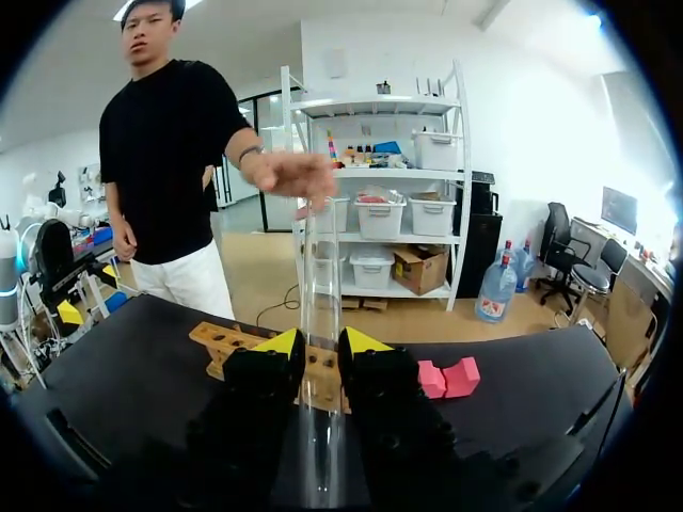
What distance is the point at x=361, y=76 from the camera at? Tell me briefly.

4.7 feet, roughly.

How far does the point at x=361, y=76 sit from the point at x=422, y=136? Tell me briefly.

The distance is about 2.8 feet.

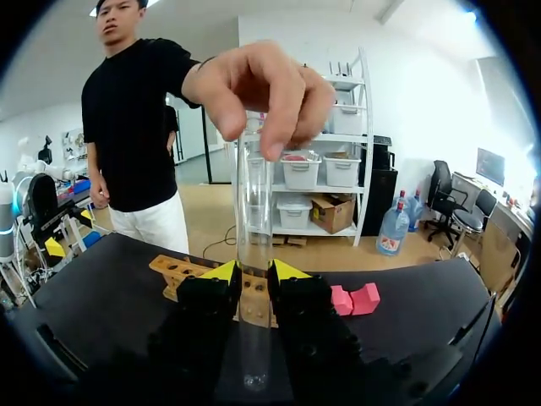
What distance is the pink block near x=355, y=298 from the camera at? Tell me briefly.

0.8 feet, roughly.

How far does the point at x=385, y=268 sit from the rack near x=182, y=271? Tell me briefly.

The distance is about 5.1 feet.

